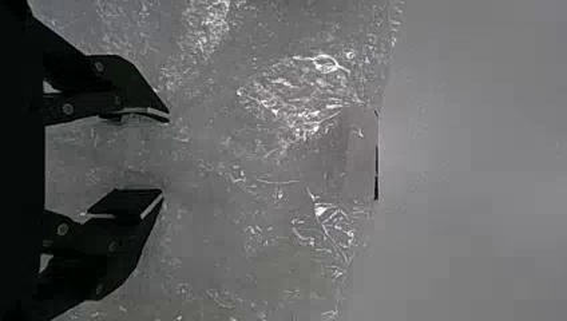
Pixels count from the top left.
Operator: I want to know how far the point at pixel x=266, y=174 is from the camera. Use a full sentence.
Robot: Measured from the camera, the point at pixel x=266, y=174 is 18 centimeters away.
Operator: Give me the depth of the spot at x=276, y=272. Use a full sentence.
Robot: The z-distance from the camera to the spot at x=276, y=272 is 18 centimeters.
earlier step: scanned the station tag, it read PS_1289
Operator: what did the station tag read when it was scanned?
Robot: it read PS_1289.
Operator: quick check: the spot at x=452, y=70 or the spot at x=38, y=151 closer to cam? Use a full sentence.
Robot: Of the spot at x=452, y=70 and the spot at x=38, y=151, nearest the camera position is the spot at x=38, y=151.
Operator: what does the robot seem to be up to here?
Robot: it looks like it's handling or reaching for something on the surface, though the exact task isn't clear.
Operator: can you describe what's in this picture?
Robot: a black two-fingered gripper is open over a crinkly, shiny sheet of clear plastic lying on a plain grey surface.
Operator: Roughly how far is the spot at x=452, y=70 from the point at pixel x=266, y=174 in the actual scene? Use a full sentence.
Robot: The straight-line distance between the spot at x=452, y=70 and the point at pixel x=266, y=174 is 14 centimeters.
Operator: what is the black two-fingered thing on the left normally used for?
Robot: it's used for gripping and picking things up.
